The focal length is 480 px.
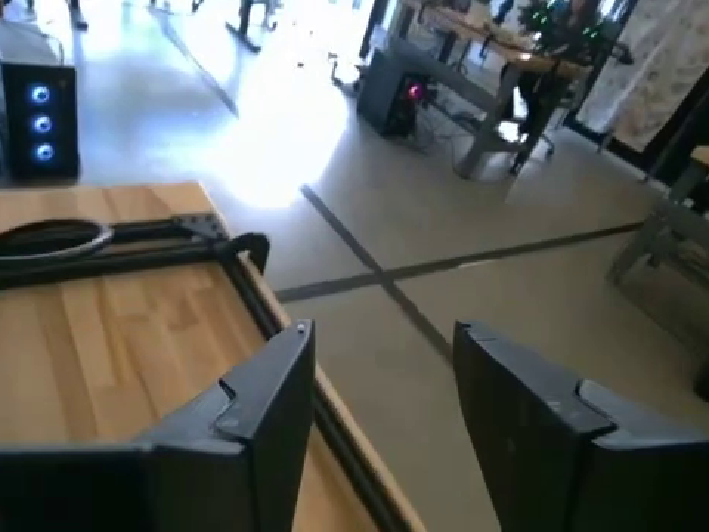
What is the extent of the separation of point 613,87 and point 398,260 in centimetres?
343.8

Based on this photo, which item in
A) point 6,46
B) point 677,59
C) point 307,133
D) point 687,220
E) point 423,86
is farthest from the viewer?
point 677,59

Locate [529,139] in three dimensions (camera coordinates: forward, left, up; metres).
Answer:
(3.599, -1.310, 0.947)

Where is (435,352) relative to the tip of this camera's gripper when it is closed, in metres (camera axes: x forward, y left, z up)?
(1.784, -0.306, -0.320)

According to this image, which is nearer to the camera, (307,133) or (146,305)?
(146,305)

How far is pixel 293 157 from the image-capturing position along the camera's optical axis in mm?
2837

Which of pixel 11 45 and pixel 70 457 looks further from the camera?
pixel 11 45

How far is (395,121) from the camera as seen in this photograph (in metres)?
3.531

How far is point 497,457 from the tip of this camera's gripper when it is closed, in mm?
32

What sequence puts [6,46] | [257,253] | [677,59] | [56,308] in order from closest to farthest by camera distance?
[56,308] < [257,253] < [6,46] < [677,59]

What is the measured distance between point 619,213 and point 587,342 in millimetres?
1960

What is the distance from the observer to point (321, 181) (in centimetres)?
273.3

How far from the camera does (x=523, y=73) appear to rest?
335.1cm

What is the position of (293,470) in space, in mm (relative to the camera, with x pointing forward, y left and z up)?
(80, 10, -34)

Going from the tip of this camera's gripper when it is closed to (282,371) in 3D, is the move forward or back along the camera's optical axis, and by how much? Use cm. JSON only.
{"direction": "back", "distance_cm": 3.2}

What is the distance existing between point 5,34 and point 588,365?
8.985 ft

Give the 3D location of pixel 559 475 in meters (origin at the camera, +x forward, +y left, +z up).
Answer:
(0.069, -0.029, -0.030)

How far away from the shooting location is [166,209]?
66.9 cm

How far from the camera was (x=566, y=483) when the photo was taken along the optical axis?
0.220 ft

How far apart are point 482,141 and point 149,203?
3.045m

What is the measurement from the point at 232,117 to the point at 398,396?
2155 millimetres

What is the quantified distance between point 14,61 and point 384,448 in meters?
1.835

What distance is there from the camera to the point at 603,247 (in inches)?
124.36

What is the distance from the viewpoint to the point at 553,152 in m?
4.486

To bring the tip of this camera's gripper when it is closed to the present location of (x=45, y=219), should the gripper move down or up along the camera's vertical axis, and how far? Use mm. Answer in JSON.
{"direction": "up", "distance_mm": 74}

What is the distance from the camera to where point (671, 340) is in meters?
2.498

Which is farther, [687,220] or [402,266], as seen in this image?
[687,220]
